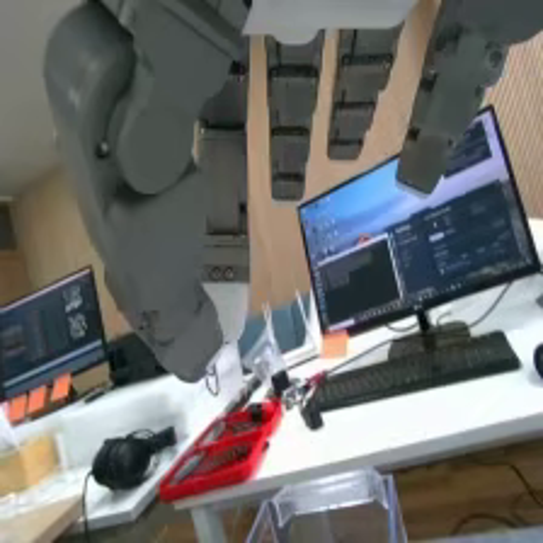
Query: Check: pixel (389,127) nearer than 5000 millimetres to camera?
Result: yes
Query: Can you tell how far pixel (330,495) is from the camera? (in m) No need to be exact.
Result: Depth: 0.26 metres.
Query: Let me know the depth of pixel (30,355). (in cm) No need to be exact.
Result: Close to 143 centimetres.
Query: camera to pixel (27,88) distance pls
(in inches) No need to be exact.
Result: It's about 104 inches away.
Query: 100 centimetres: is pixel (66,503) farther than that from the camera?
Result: no
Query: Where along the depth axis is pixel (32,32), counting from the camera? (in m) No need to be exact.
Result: That's 2.30 metres.
